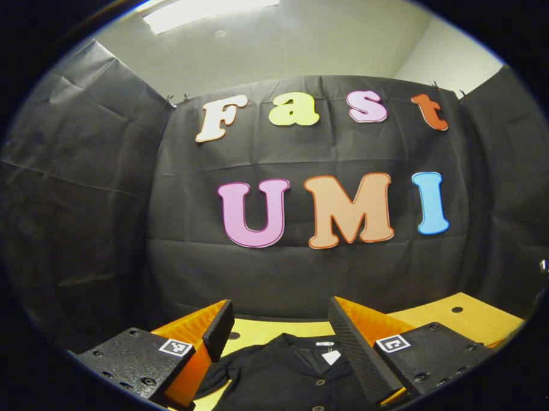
Please compare the surface at x=395, y=207 and the surface at x=198, y=189 and say which is nearer to the camera. Reply in plain English.
Answer: The surface at x=395, y=207 is nearer the lens.
Tell which is farther away: the surface at x=341, y=89 or the surface at x=329, y=297. Reply in plain English.
Answer: I'd go with the surface at x=341, y=89.
Estimate depth: the surface at x=380, y=227. Round it. Reply in plain English.
Answer: 61 centimetres or so.
I'm wondering how far the surface at x=121, y=166 is from the surface at x=329, y=297. Round it. Reply in plain English.
Answer: About 103 centimetres, straight-line.
Give me the depth of the surface at x=121, y=166. Round it. Reply in plain English.
Answer: Approximately 61 centimetres.
What is the distance between the camera and the surface at x=403, y=264? Round it. Reply in plain English.
Answer: 55 centimetres from the camera.
I'd like to know the distance between the surface at x=403, y=264 and the surface at x=380, y=227. Round it. Reply in plain English.
Answer: It comes to 18 centimetres.
